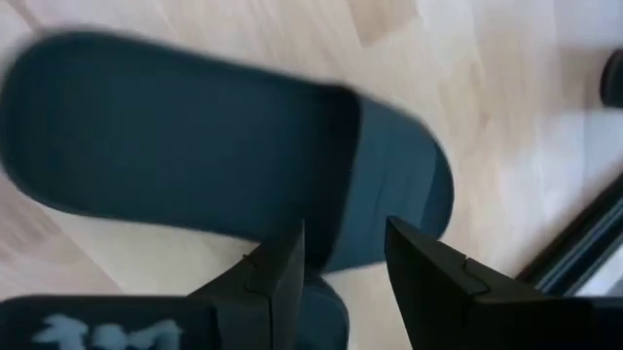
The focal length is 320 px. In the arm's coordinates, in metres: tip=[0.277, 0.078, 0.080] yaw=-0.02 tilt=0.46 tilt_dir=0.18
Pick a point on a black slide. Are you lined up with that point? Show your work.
Black slide: at (159, 135)
Where the gripper would land: (271, 176)
Gap right in the image ≈ -0.055 m
Gap up in the image ≈ 0.025 m
Image right, in the arm's axes = (cos(yaw), sin(yaw)) = (cos(-0.02), sin(-0.02)) = (1.000, -0.020)
Image up, in the arm's axes = (-sin(yaw), cos(yaw)) = (0.020, 1.000)
Move = gap right × image right + gap up × image up = -0.055 × (1.000, -0.020) + 0.025 × (0.020, 1.000) = (-0.054, 0.026) m
Goal = tip + move = (0.277, 0.078) + (-0.054, 0.026) = (0.223, 0.104) m
Distance to move = √((-0.054)² + 0.026²) = 0.060 m
Lined up (within 0.02 m)? 0.060 ≥ 0.02, so no
